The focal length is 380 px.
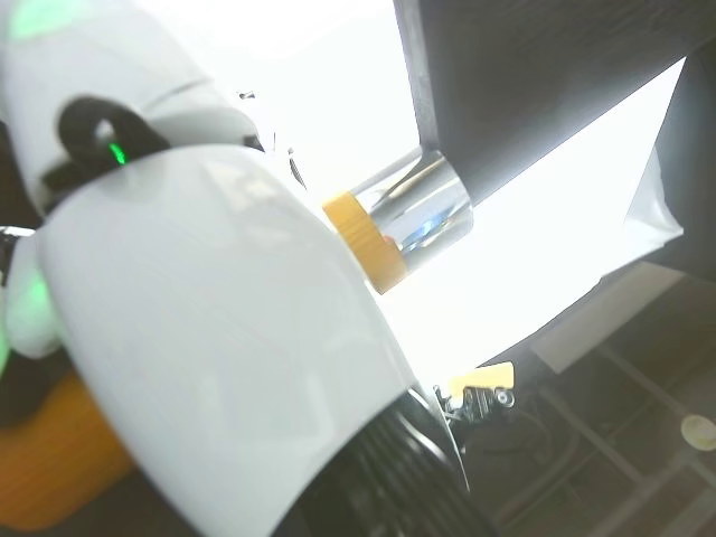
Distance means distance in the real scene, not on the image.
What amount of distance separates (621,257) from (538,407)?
5.381ft

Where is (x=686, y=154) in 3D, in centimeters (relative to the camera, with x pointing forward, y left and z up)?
(53.7, -47.0, 21.9)

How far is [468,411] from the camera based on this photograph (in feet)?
1.093

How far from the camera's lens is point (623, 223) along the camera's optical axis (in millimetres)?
599

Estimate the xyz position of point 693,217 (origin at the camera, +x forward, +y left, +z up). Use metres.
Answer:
(0.631, -0.564, 0.147)

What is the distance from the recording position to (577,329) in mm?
1987

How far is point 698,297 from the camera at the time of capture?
2.002 metres

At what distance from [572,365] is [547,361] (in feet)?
0.509

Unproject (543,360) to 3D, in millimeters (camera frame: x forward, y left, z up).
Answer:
(2007, -932, -326)

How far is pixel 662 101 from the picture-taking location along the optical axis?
1.434 ft

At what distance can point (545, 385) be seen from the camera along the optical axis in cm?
208.1

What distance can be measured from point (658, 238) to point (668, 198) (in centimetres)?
6.8

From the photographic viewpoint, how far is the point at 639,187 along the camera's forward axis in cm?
56.8

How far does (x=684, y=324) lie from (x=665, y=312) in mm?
129

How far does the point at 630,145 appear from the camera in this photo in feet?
1.550

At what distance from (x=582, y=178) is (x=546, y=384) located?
1.863 m

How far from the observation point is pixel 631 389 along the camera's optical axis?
78.07 inches
